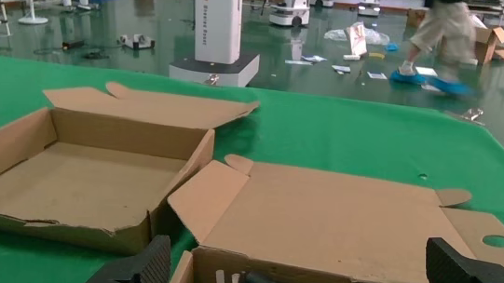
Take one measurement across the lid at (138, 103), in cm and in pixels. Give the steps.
True span ≈ 30.8 cm
Edge pixels: (44, 91), (240, 117)
Span in the image = √((240 − 44)² + (117 − 91)²) = 198 px
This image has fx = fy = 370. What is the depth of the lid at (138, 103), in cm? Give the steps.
Depth = focal length × true span ÷ span in the image = 370 × 30.8 ÷ 198 = 57.6 cm
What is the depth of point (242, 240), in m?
0.305
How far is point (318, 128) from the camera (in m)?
0.634
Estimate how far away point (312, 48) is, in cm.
434.1
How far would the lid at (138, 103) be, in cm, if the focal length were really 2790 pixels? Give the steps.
Depth = focal length × true span ÷ span in the image = 2790 × 30.8 ÷ 198 = 434.0 cm
